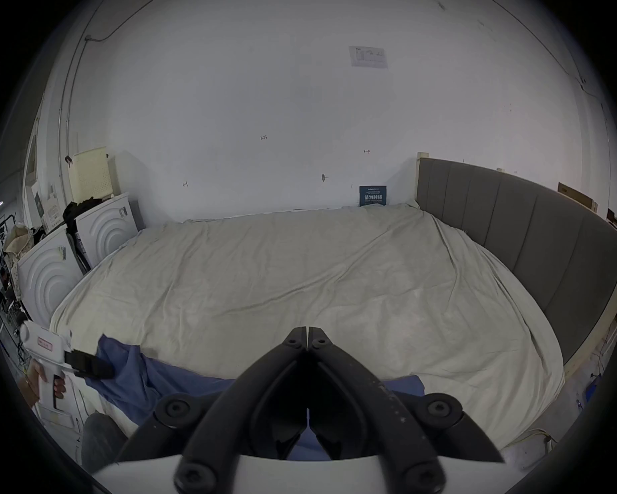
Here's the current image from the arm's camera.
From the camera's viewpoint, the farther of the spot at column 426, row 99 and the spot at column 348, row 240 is the spot at column 426, row 99.
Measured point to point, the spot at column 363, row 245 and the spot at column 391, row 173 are 69.0 cm apart.
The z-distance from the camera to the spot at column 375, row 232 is 70.8 cm.
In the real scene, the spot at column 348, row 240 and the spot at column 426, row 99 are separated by 107.9 cm, point to point.
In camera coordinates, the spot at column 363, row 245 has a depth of 62.9 cm.
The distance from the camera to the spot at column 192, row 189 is 114.8 cm.
